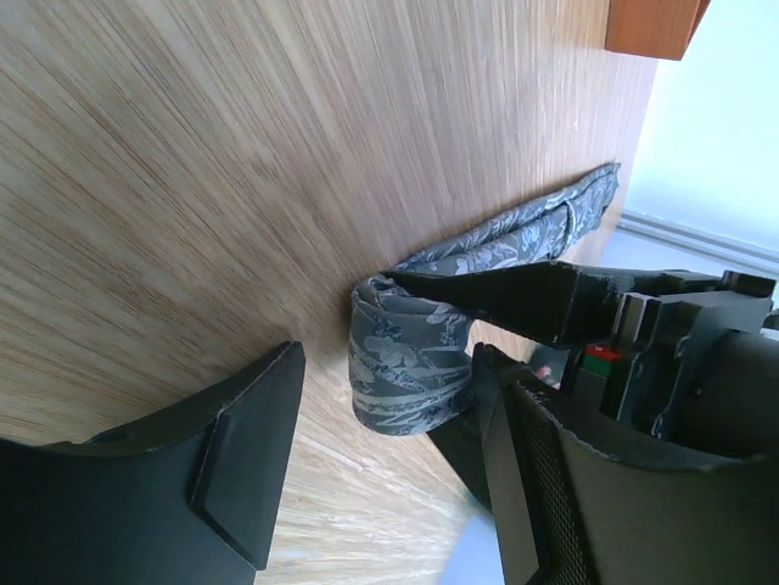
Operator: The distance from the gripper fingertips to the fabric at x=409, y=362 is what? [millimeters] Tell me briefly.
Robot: The gap between the jaw tips and the fabric at x=409, y=362 is about 11 millimeters.
